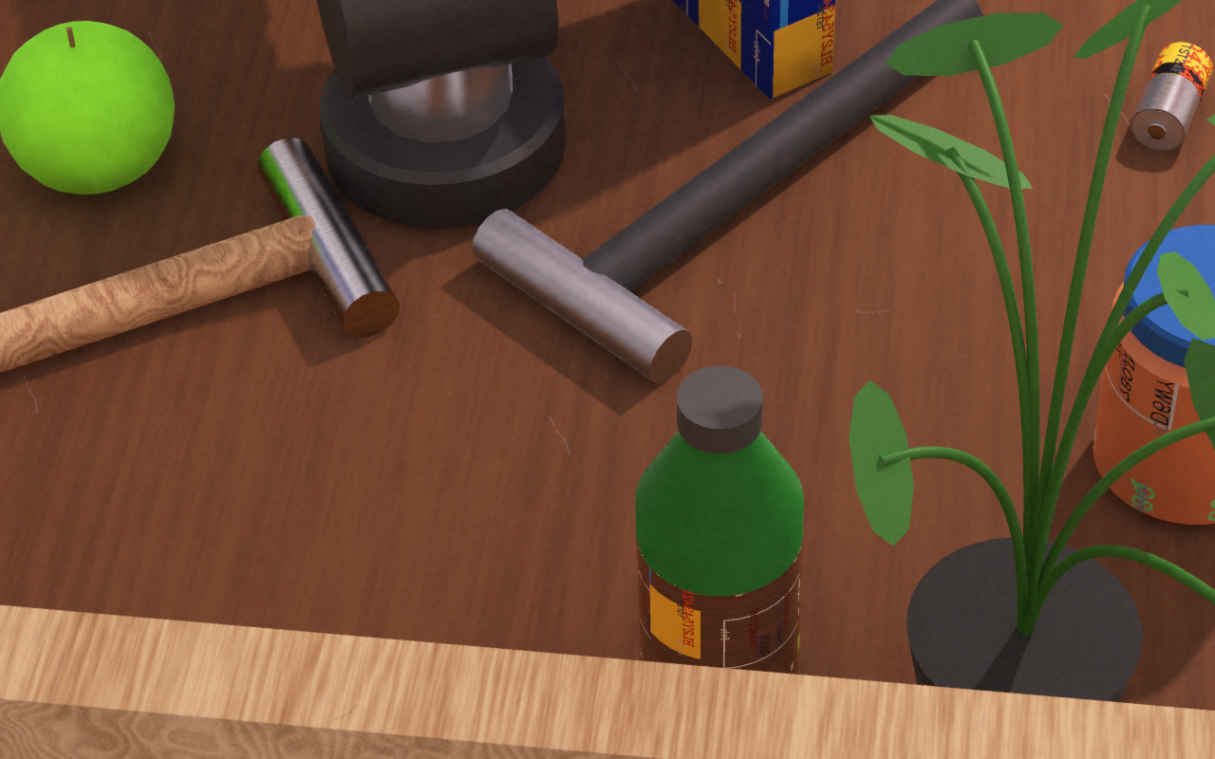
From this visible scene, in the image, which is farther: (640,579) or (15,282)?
(15,282)

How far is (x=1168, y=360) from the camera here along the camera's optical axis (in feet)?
3.753

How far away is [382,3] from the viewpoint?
49.46 inches

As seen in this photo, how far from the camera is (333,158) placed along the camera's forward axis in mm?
1342

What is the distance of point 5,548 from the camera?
121.7 cm

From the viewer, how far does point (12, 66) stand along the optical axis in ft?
4.353

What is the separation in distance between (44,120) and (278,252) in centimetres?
12.2

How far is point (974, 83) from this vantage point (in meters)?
1.398

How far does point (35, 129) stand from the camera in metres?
1.313

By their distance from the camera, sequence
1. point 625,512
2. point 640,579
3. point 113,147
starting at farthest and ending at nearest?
point 113,147 → point 625,512 → point 640,579

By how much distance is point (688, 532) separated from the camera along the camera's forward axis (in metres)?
1.038

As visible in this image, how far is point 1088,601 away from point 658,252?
0.298 m

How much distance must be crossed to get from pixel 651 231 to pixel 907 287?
11.7cm

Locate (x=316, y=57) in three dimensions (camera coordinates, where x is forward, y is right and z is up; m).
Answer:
(1.424, -0.141, 0.156)

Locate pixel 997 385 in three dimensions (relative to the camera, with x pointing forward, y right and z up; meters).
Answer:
(1.265, 0.168, -0.003)

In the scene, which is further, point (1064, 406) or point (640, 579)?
point (1064, 406)

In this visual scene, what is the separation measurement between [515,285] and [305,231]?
0.318 feet
